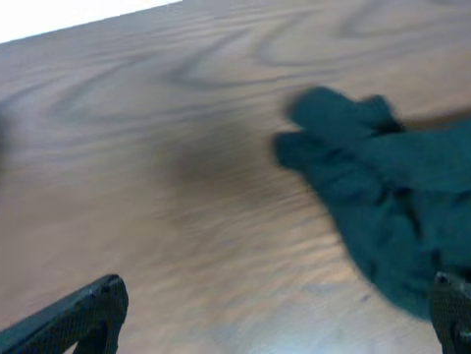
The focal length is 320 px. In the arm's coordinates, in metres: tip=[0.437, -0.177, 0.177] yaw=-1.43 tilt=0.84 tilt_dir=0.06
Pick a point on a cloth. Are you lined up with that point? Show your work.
Cloth: at (458, 200)
Spot straight below the gripper: (257, 298)
Gap right in the image ≈ 0.189 m
Gap up in the image ≈ 0.088 m
Image right, in the arm's axes = (cos(yaw), sin(yaw)) = (cos(-1.43), sin(-1.43)) = (0.140, -0.990)
Image up, in the arm's axes = (-sin(yaw), cos(yaw)) = (0.990, 0.140)
Move = gap right × image right + gap up × image up = 0.189 × (0.140, -0.990) + 0.088 × (0.990, 0.140) = (0.114, -0.175) m
Target = tip + move = (0.437, -0.177) + (0.114, -0.175) = (0.551, -0.352) m
Length of the move = √(0.114² + (-0.175)²) = 0.209 m
Lined up (within 0.02 m)? 0.209 ≥ 0.02, so no
